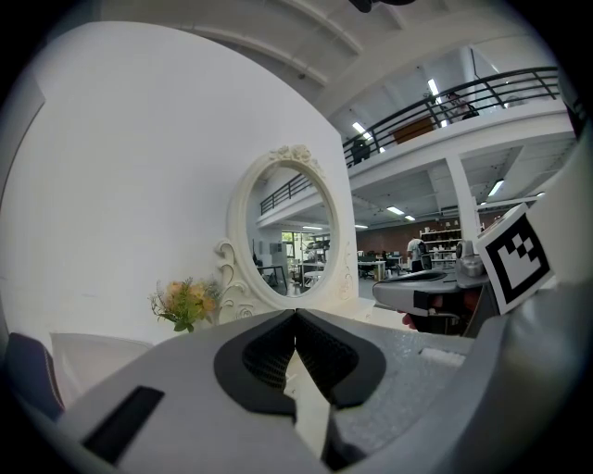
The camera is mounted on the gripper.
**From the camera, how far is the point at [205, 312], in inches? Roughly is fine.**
12 in or so.

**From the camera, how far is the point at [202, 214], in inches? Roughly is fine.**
15 in or so.

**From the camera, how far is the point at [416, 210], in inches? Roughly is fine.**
191 in or so.

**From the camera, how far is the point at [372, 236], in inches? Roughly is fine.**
246 in or so.

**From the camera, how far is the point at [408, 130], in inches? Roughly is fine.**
80 in or so.

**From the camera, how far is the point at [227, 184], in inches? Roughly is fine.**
17 in or so.

